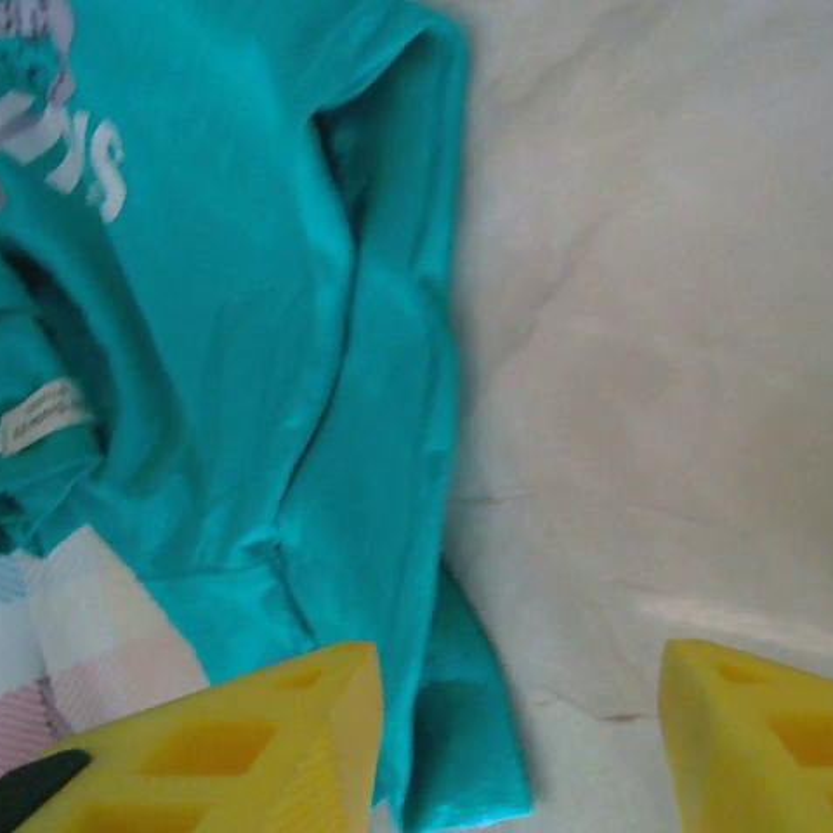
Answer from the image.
> How far from the tips of my gripper is the teal t-shirt at (255, 347)? Use inches.
5.7 inches
> After a 3 inches push forward along its pointing axis, is the end effector still shy of the small sewn label at (30, 417)?
Yes
> is the small sewn label at (30, 417) left of the jaws
Yes
